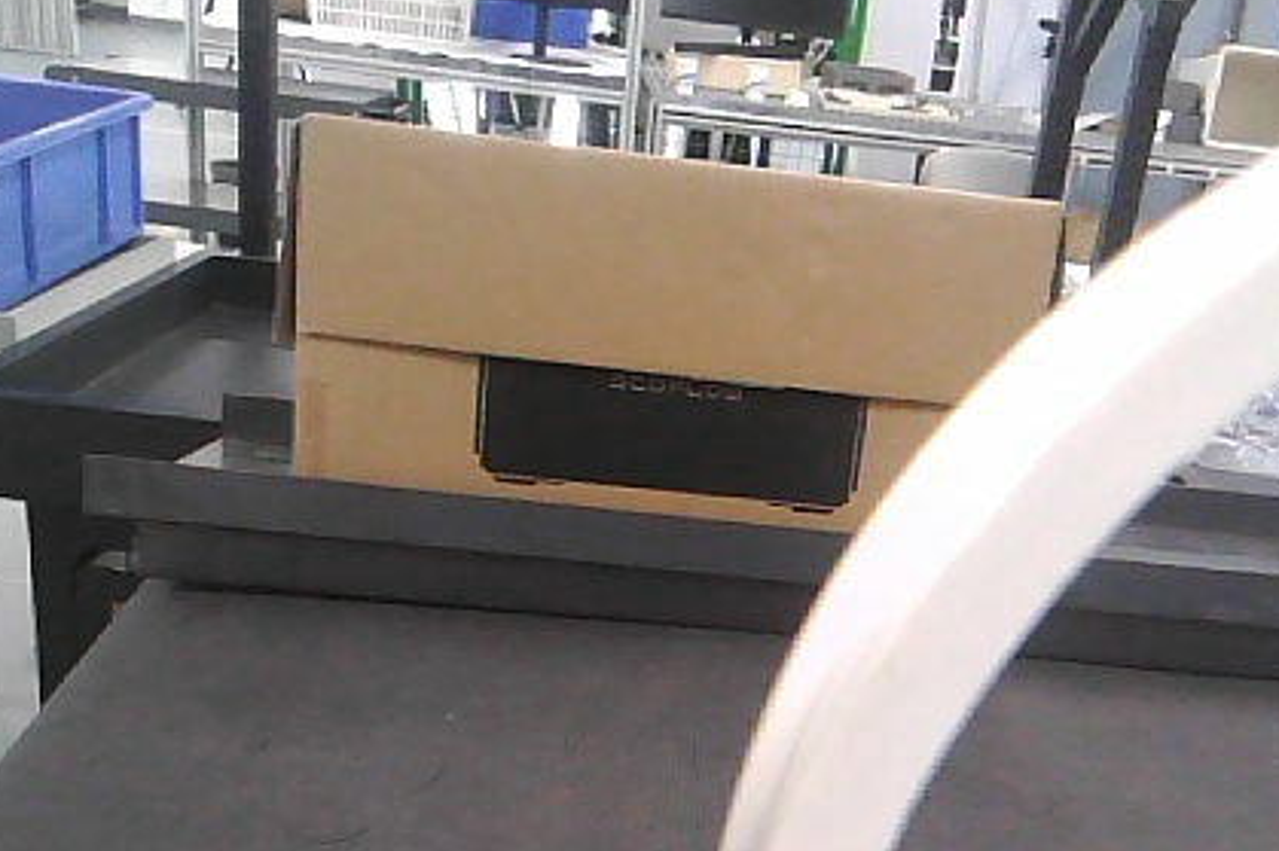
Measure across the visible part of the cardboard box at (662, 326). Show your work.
Actual size ≈ 20.7 cm
Opposite edges: (641, 510), (681, 161)
Size in pixels = √((681 - 641)² + (510 - 161)²) = 351 px
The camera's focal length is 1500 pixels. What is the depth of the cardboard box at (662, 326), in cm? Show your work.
Distance from the camera = focal length × actual size / size in pixels = 1500 × 20.7 / 351 = 88.5 cm
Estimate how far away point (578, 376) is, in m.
0.90
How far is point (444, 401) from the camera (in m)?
0.90
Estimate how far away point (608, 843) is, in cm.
72.4
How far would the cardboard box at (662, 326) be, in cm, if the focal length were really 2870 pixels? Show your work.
Distance from the camera = focal length × actual size / size in pixels = 2870 × 20.7 / 351 = 169.3 cm
